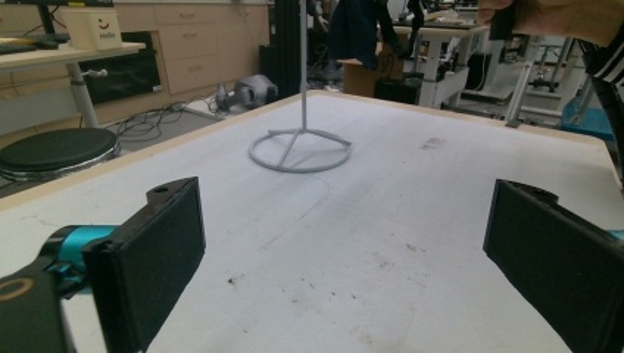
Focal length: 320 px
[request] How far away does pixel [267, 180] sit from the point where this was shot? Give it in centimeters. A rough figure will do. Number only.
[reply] 36
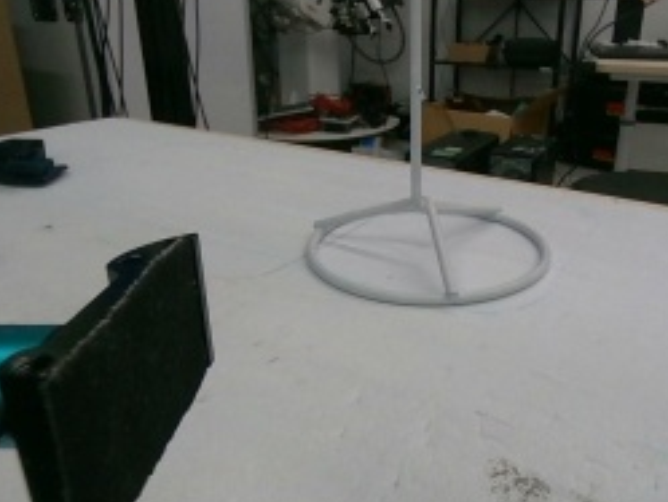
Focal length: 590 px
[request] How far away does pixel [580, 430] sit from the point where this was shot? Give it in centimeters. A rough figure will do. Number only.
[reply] 19
